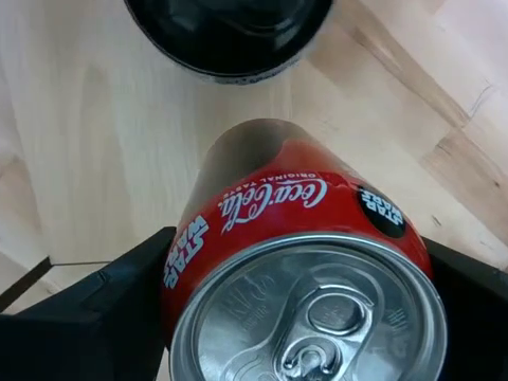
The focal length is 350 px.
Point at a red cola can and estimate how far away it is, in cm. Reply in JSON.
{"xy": [302, 302], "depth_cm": 6.8}
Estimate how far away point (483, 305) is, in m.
0.07
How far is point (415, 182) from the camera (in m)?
0.30
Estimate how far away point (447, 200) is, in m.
0.31
